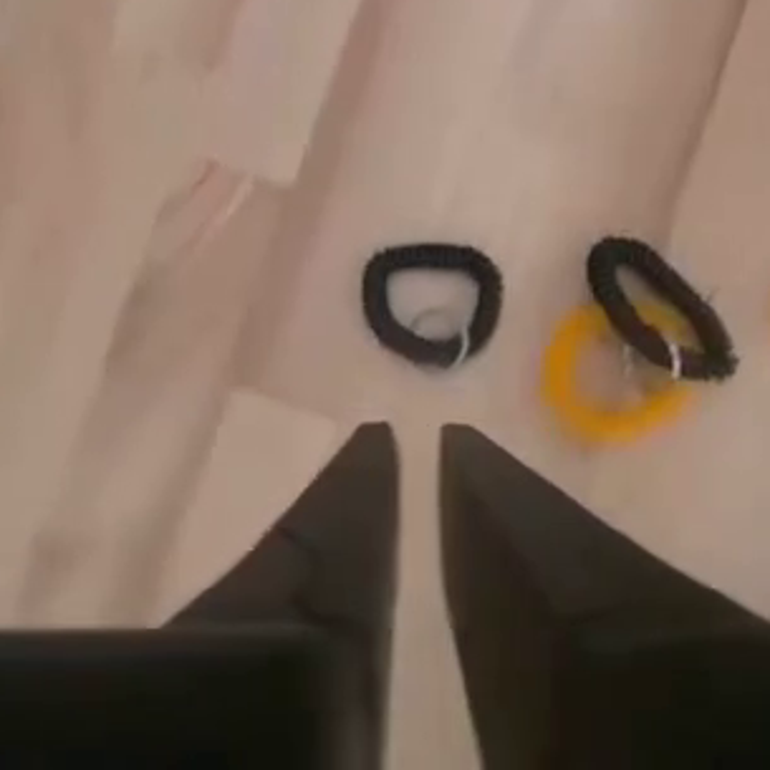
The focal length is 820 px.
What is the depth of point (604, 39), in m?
0.31
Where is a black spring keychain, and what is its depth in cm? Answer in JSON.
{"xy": [705, 364], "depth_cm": 27.7}
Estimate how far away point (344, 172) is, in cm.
31.4
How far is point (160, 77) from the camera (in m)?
0.33
